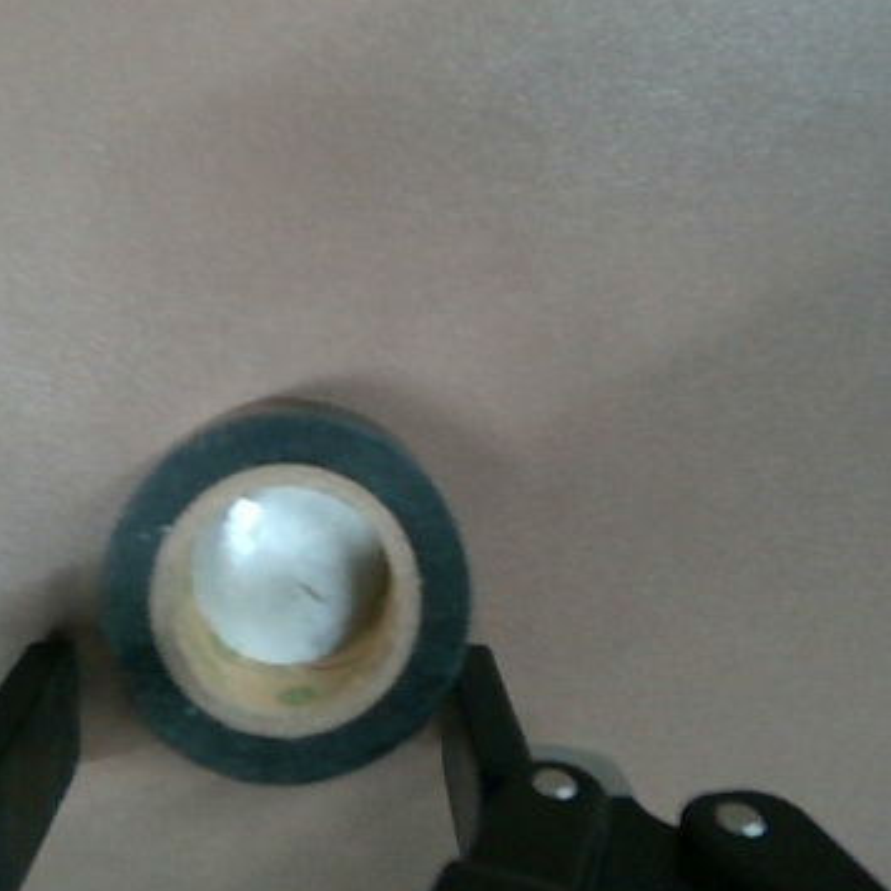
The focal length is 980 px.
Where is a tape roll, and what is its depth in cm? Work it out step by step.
Location: (287, 568)
Opposite edges: (211, 426), (359, 764)
Size in pixels = √((359 - 211)² + (764 - 426)²) = 369 px
Real size ≈ 5.0 cm
Depth = focal length × real size / size in pixels = 980 × 5.0 / 369 = 13.3 cm
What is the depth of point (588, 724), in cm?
15.1
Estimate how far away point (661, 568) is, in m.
0.149
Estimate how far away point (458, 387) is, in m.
0.147
